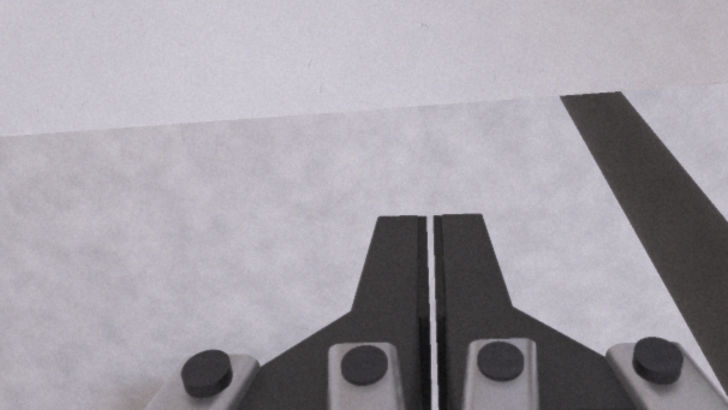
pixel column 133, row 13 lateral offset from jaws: 0.13 m to the left
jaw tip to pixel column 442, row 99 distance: 0.22 m
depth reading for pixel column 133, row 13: 0.29 m
